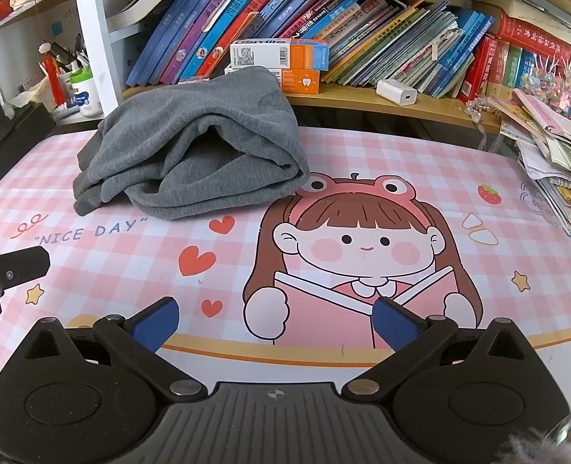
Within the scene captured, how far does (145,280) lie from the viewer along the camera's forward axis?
0.764ft

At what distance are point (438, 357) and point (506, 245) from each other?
0.279 meters

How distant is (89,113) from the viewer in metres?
0.478

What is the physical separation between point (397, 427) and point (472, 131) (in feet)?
1.770

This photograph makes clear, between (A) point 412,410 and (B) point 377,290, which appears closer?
(A) point 412,410

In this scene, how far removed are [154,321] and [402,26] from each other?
49.5 centimetres

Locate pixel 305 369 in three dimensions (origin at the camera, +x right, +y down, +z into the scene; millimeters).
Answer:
(14, 91, 187)

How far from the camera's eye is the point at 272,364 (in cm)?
18.9

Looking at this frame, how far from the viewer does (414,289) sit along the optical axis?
230 mm

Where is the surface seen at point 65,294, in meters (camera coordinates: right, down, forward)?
(-0.198, 0.058, 0.216)

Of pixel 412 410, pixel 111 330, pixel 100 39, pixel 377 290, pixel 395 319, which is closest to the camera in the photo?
pixel 412 410

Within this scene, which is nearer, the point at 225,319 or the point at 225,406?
the point at 225,406

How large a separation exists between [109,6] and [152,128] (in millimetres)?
342

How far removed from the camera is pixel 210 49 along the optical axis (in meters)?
0.418

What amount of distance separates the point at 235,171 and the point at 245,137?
1.31 inches

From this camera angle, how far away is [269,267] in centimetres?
24.5

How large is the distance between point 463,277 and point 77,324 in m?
0.335

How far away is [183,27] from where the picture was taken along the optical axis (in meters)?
0.393

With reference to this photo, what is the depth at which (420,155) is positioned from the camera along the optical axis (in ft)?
1.227

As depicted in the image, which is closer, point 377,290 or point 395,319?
point 395,319

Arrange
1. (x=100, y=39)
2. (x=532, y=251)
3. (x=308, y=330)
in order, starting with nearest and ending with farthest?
(x=308, y=330), (x=532, y=251), (x=100, y=39)

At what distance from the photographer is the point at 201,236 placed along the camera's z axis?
0.883ft

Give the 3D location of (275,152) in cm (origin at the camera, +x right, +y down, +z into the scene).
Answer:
(-0.8, -6.7, 24.9)
